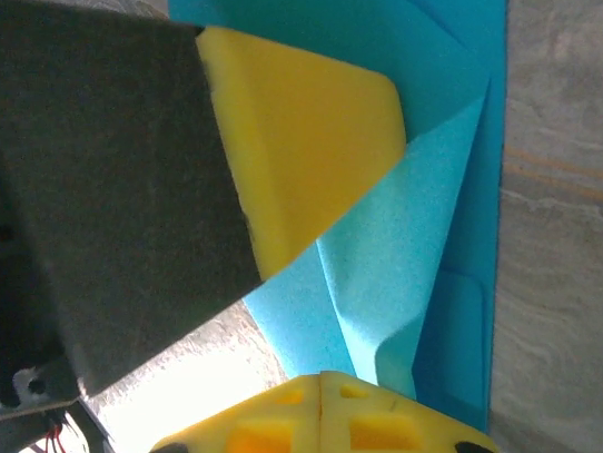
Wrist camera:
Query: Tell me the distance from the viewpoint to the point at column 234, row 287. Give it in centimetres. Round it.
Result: Approx. 6 cm
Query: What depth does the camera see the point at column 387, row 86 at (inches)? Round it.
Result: Approx. 3 in
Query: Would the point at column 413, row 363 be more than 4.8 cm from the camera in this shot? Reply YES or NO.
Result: YES
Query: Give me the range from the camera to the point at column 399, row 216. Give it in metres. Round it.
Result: Approx. 0.09 m
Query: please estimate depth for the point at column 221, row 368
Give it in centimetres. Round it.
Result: Approx. 16 cm
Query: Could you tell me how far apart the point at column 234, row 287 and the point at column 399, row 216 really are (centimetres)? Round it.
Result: Approx. 4 cm
